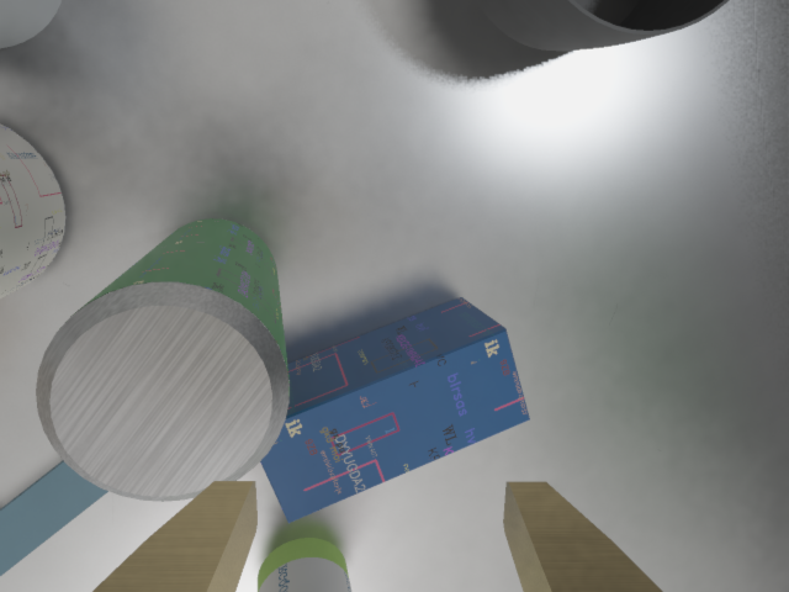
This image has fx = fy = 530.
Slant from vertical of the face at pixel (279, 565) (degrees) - 1°
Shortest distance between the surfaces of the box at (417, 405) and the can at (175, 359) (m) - 0.025 metres
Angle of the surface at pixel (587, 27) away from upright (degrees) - 1°
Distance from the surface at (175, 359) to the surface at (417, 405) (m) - 0.124 metres
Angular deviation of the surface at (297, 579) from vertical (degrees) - 0°
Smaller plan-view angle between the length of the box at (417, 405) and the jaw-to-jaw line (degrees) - 19°
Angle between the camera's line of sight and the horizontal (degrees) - 70°
